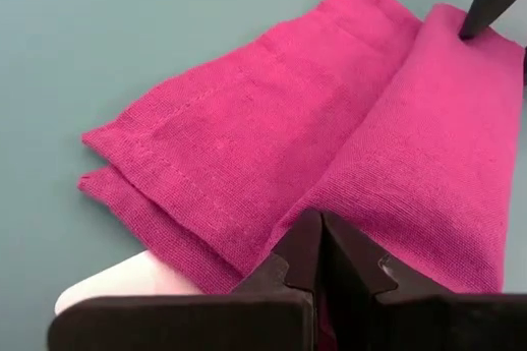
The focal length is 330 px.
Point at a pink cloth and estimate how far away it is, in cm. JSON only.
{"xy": [438, 159], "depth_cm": 12.6}
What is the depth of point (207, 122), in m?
0.141
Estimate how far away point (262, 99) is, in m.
0.153
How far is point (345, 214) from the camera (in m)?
0.108
